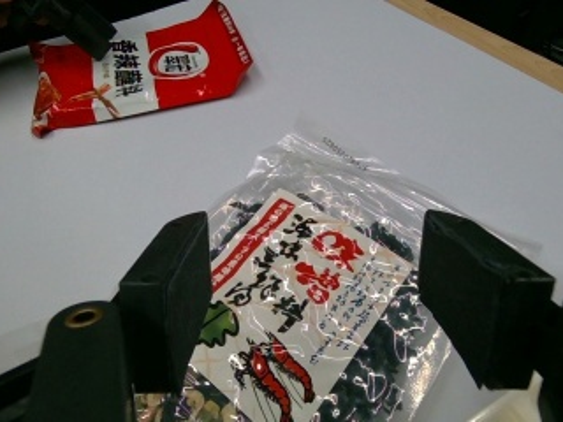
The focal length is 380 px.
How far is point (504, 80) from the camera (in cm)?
36.7
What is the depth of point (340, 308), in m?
0.20
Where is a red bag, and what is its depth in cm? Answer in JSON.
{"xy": [178, 65], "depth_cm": 40.0}
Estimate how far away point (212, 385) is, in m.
0.18
